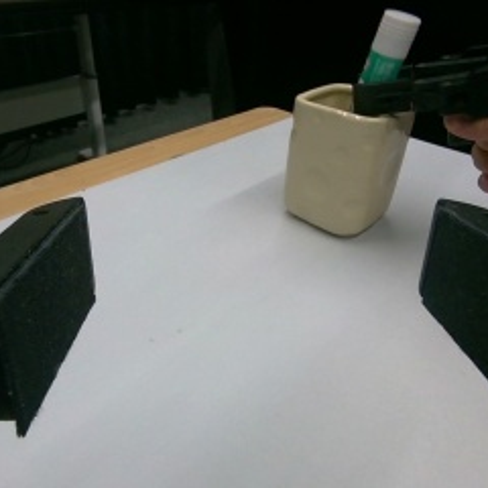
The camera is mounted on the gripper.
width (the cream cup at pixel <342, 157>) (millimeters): 93
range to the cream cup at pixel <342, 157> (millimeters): 341
